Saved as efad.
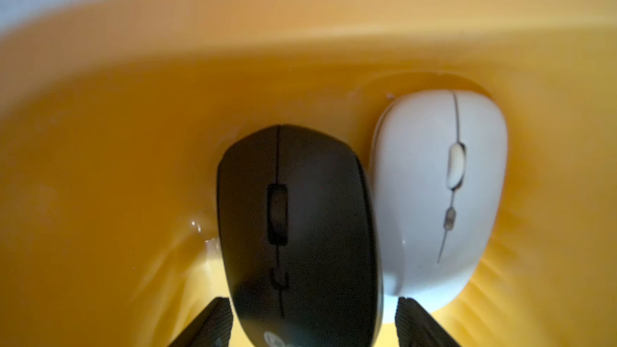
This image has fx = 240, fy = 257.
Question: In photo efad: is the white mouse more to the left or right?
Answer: right

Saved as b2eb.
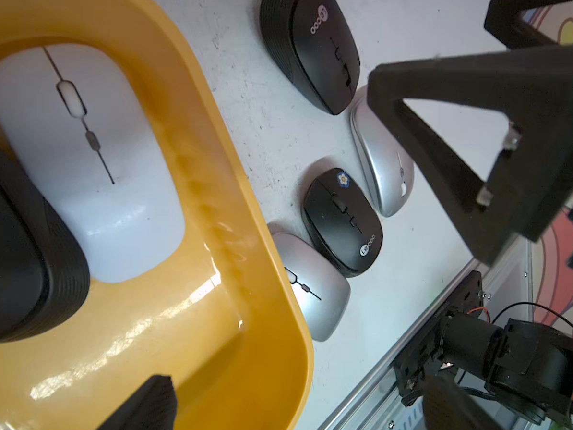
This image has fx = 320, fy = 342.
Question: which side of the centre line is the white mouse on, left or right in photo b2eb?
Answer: left

